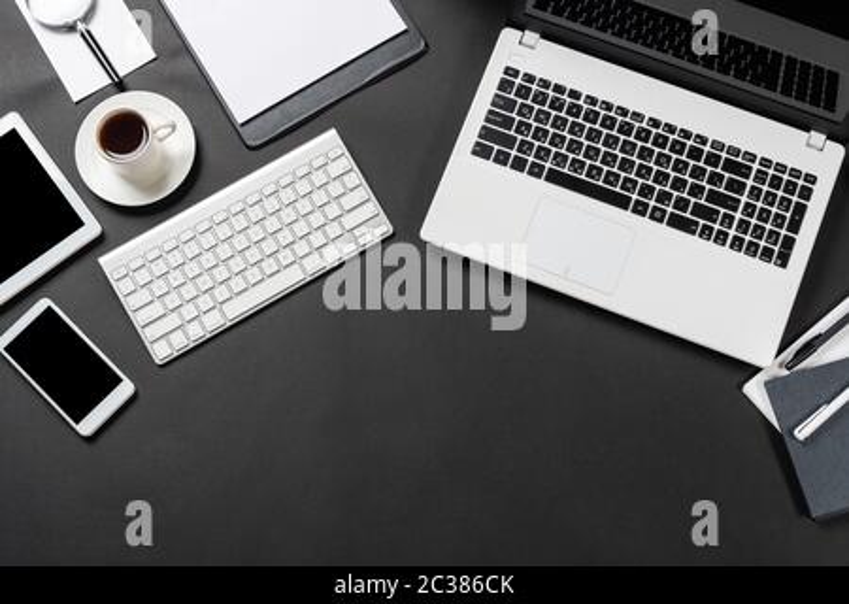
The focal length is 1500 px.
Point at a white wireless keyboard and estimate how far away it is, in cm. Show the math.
Location: (248, 248)
Endpoints: (127, 312), (365, 180)
Apparent size = sqrt((365 - 127)^2 + (312 - 180)^2) = 272 px
True size: about 27.6 cm
Distance from the camera = focal length * true size / apparent size = 1500 * 27.6 / 272 = 152.2 cm
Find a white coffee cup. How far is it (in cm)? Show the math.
Location: (134, 146)
Endpoints: (104, 116), (165, 174)
Apparent size = sqrt((165 - 104)^2 + (174 - 116)^2) = 84 px
True size: about 8.4 cm
Distance from the camera = focal length * true size / apparent size = 1500 * 8.4 / 84 = 150.0 cm
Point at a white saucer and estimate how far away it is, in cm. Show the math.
Location: (170, 148)
Endpoints: (85, 182), (189, 121)
Apparent size = sqrt((189 - 85)^2 + (182 - 121)^2) = 121 px
True size: about 12.3 cm
Distance from the camera = focal length * true size / apparent size = 1500 * 12.3 / 121 = 152.5 cm
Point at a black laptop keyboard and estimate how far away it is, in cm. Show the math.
Location: (646, 167)
Endpoints: (491, 110), (800, 223)
Apparent size = sqrt((800 - 491)^2 + (223 - 110)^2) = 329 px
True size: about 33.4 cm
Distance from the camera = focal length * true size / apparent size = 1500 * 33.4 / 329 = 152.3 cm
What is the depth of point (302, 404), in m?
1.524
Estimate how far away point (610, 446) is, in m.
1.517
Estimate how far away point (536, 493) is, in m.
1.514
